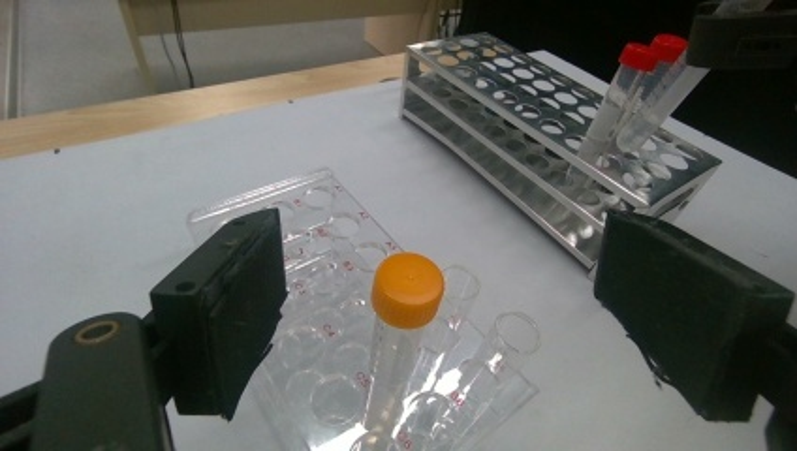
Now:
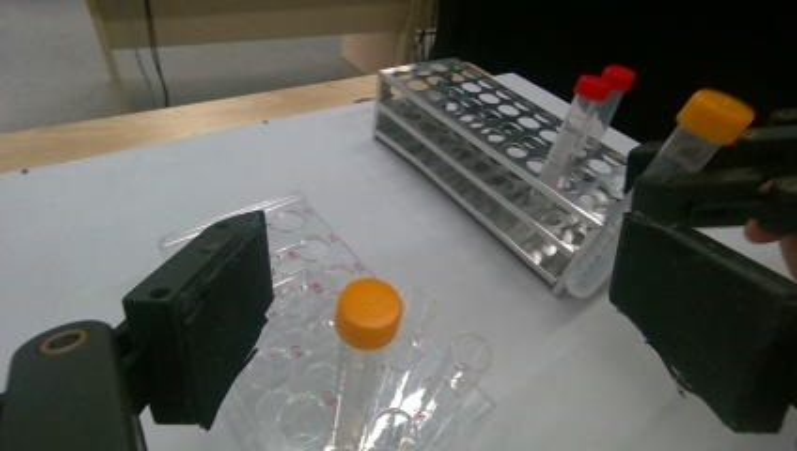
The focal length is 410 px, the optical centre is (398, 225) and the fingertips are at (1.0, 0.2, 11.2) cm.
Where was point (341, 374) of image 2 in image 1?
[376, 355]
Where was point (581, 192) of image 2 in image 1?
[624, 170]
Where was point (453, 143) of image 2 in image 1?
[485, 121]
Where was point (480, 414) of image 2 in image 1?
[523, 400]
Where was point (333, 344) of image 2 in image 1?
[365, 325]
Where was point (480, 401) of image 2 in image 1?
[522, 386]
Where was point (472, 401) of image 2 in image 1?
[514, 386]
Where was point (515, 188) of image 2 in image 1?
[551, 167]
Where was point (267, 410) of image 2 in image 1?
[298, 390]
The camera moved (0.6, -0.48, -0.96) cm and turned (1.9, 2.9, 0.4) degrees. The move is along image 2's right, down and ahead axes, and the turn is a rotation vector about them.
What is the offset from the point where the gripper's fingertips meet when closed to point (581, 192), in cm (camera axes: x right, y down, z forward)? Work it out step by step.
Match in image 1: (624, 170)
Lens distortion: small
Without the rotation = (624, 170) rotated by (-1.9, -2.9, -0.4) degrees = (597, 184)
Parallax in x = 597 - 581 = 16 px
Pixels from centre = 597 - 398 = 199 px
Depth = (focal length * move right - pixels from centre * move ahead) / parallax = (410 * 0.6 - 199 * (-0.96)) / 16 = (246 - (-191.04)) / 16 = 437.04 / 16 = 27.3 cm
Right of the camera = (x - centre x) * depth / focal length = (581 - 398) * 27.3 / 410 = 12.2 cm
Down from the camera = (y - centre y) * depth / focal length = (192 - 225) * 27.3 / 410 = -2.2 cm
From the fingertips = (right, down, depth) - fingertips = (12.2, -2.2, 27.3) - (1.0, 0.2, 11.2) = (11.2, -2.4, 16.1) cm
Between the fingers? no
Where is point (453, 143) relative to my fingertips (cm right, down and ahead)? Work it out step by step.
Match in image 1: (485, 121)
Lens distortion: small
Without the rotation = (485, 121) rotated by (-1.9, -2.9, -0.4) degrees = (462, 136)
Parallax in x = 462 - 453 = 9 px, too small to triangulate
Estimated depth ~ 35.8 cm
Right of the camera = (x - centre x) * depth / focal length = (453 - 398) * 35.8 / 410 = 4.8 cm
Down from the camera = (y - centre y) * depth / focal length = (143 - 225) * 35.8 / 410 = -7.2 cm
From the fingertips = (right, down, depth) - fingertips = (4.8, -7.2, 35.8) - (1.0, 0.2, 11.2) = (3.8, -7.4, 24.6) cm
Between the fingers? no
